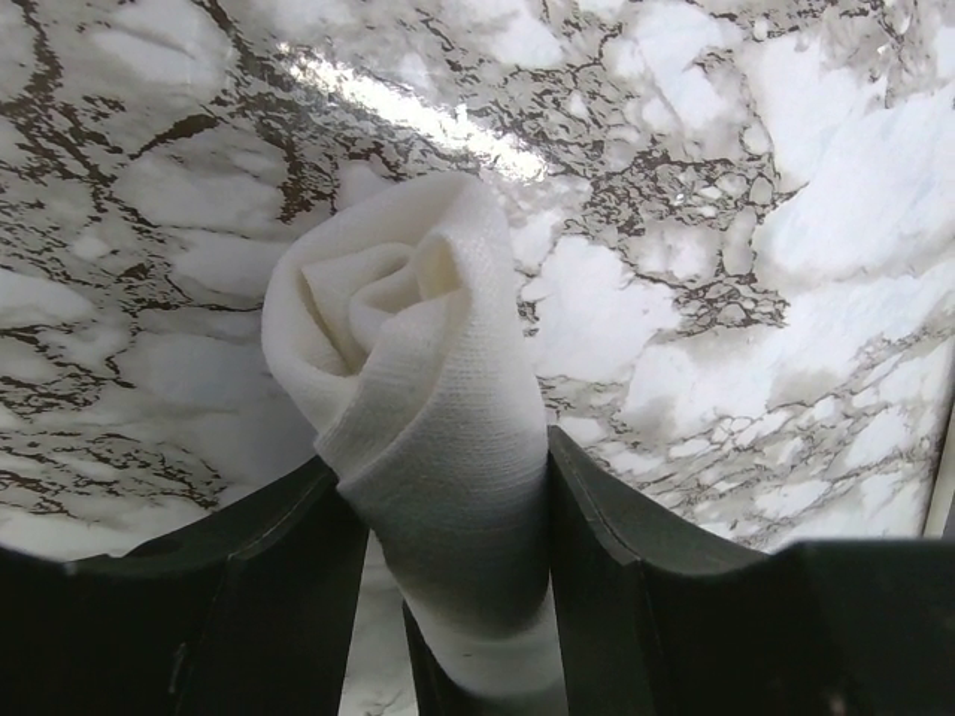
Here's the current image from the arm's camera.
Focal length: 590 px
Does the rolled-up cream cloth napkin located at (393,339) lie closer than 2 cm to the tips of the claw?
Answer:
No
